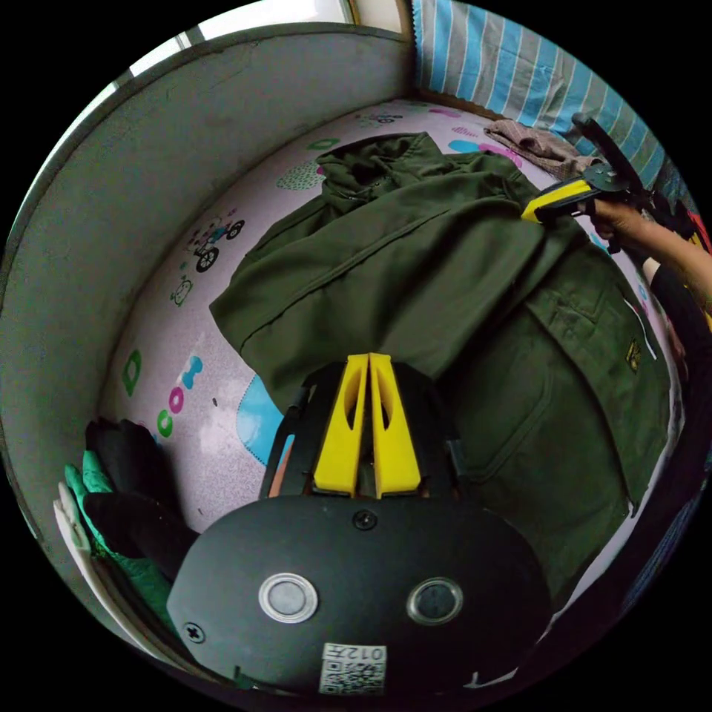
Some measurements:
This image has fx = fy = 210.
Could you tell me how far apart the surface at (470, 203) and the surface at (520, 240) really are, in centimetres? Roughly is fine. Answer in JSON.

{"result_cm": 8}

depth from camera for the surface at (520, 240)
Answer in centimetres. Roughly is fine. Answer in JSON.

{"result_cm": 19}

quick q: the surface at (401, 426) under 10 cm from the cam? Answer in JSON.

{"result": true}

